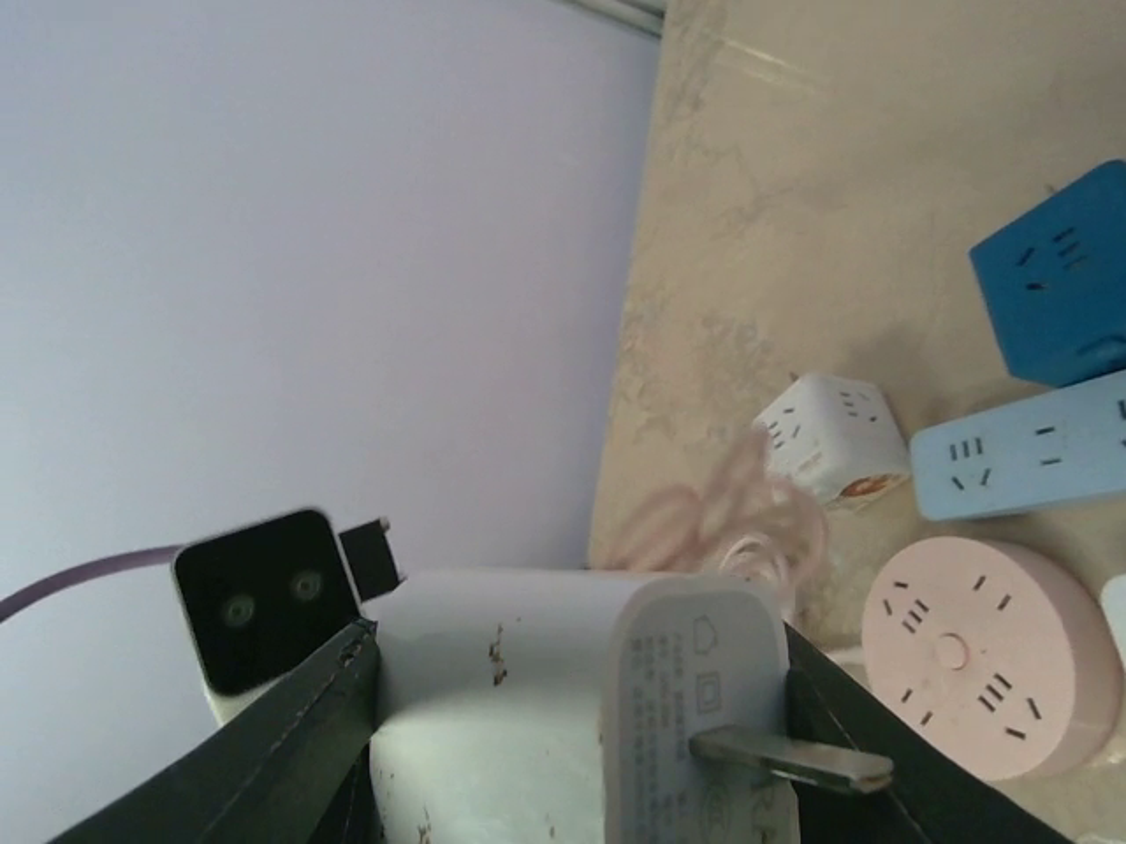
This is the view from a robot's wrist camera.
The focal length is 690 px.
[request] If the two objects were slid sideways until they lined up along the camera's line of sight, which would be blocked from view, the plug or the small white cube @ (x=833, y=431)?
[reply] The small white cube
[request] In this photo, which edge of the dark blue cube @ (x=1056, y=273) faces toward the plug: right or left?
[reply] Left
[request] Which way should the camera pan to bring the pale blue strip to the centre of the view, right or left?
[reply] Right
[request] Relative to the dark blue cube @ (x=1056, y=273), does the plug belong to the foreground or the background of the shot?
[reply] The foreground
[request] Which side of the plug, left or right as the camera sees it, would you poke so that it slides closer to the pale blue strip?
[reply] Left
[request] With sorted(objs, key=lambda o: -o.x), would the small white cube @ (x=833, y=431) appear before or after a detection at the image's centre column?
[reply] Before
